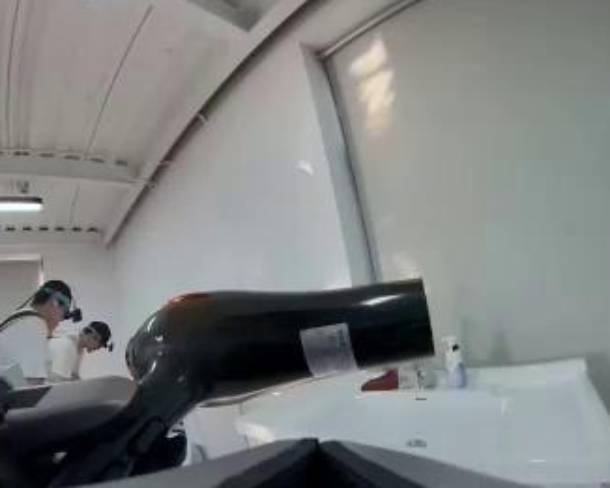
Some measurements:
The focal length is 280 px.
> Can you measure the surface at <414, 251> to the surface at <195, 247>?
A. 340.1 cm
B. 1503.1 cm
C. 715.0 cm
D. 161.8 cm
D. 161.8 cm
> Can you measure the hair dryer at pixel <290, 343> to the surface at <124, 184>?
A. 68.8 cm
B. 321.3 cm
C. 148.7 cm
B. 321.3 cm
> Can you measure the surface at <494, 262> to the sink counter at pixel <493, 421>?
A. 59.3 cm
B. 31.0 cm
A. 59.3 cm
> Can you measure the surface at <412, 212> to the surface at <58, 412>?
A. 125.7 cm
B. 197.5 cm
A. 125.7 cm
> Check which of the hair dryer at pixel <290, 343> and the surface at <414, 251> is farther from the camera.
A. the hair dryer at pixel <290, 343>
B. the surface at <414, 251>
B. the surface at <414, 251>
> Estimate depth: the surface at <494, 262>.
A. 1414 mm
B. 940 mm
B. 940 mm
